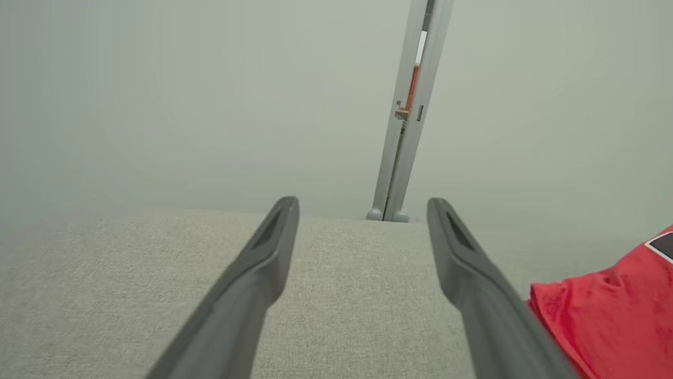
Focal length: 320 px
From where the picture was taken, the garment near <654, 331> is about 226 millimetres away.
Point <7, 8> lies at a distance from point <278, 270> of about 832 millimetres.
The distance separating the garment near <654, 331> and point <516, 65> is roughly 599 millimetres.
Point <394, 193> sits 783 millimetres from the camera.
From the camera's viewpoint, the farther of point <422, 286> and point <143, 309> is point <422, 286>.
